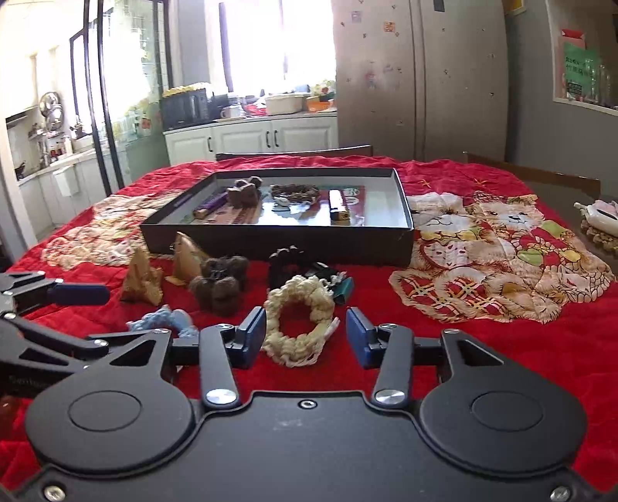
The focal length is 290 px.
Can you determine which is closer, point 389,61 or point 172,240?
point 172,240

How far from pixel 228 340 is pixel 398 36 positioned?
1.486 m

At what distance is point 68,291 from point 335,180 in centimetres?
40.3

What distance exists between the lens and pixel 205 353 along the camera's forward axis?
0.243 ft

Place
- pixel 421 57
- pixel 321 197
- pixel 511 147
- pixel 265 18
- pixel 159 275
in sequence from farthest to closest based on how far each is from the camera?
pixel 265 18 → pixel 511 147 → pixel 421 57 → pixel 321 197 → pixel 159 275

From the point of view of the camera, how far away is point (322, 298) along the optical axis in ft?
0.674

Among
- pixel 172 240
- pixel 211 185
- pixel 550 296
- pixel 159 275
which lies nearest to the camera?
pixel 550 296

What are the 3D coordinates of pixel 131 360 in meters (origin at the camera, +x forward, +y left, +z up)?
(0.068, 0.052, -0.035)

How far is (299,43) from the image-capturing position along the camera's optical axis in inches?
72.80

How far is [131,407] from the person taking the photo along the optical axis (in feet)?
0.146

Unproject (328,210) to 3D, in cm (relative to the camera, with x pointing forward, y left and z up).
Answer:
(38.8, -2.9, 4.4)

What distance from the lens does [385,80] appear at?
1200mm

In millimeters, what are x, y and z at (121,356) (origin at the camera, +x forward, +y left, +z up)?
(65, 54, -33)

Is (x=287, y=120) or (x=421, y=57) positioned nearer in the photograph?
(x=421, y=57)

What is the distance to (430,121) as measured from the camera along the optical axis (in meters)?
1.245

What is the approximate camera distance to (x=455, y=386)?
0.181ft

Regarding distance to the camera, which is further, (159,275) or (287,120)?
(287,120)

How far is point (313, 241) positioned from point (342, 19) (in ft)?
4.435

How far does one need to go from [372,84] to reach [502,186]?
1.026 meters

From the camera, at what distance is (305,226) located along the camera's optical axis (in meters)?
0.274

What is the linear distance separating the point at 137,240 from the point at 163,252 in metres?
0.080

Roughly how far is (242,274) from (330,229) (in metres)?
0.091

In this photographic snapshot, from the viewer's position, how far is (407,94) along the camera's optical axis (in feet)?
3.965
